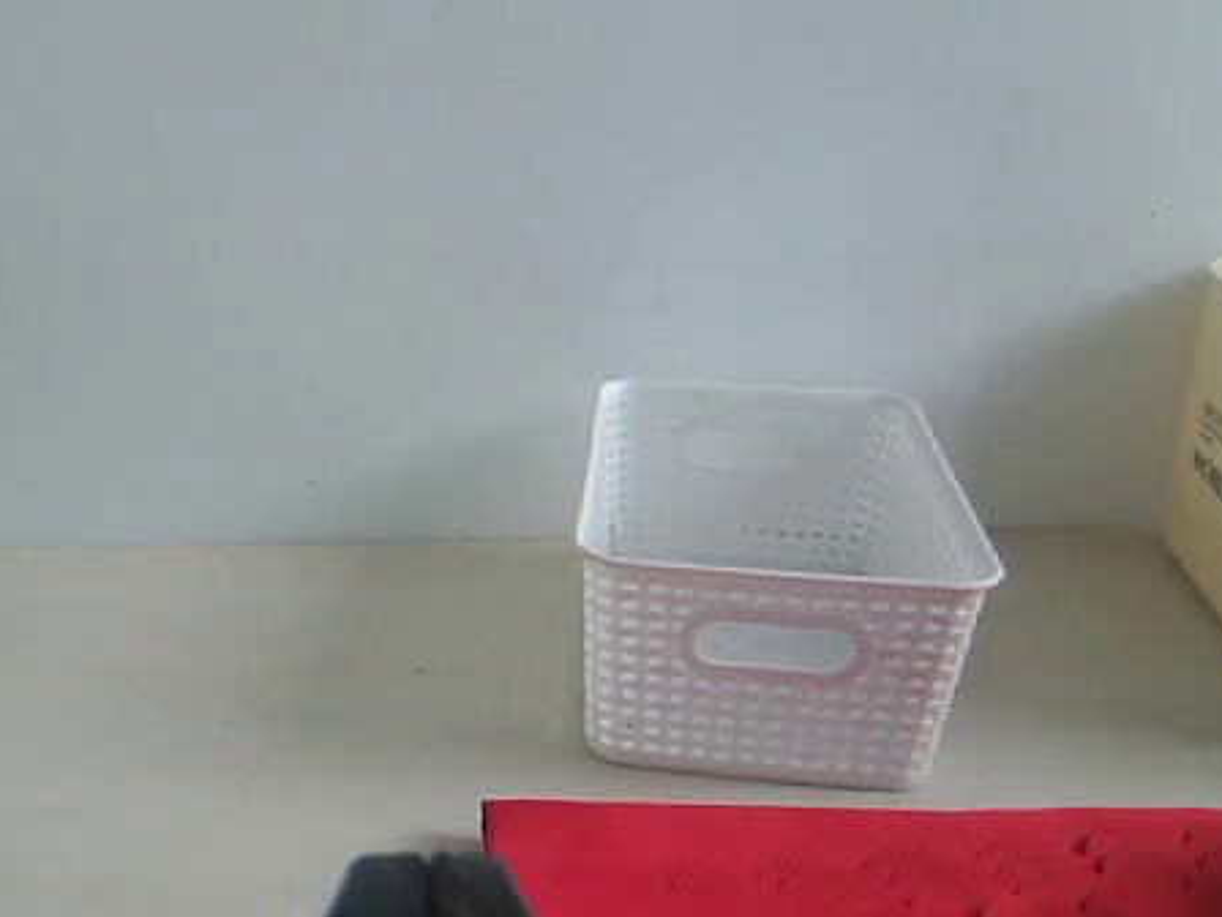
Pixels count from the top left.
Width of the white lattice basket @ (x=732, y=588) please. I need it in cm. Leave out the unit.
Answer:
13.4
